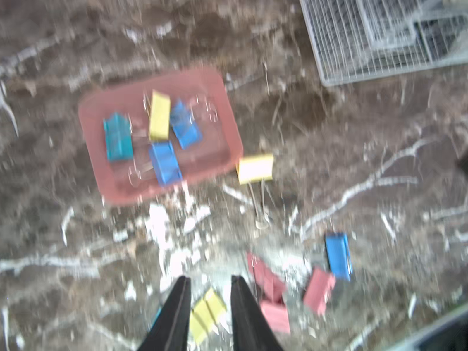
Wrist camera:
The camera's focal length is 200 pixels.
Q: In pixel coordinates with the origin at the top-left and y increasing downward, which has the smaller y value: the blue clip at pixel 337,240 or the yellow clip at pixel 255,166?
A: The yellow clip
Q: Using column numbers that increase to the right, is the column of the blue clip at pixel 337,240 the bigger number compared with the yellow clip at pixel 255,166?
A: Yes
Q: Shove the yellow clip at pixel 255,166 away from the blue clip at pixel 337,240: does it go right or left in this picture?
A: Left
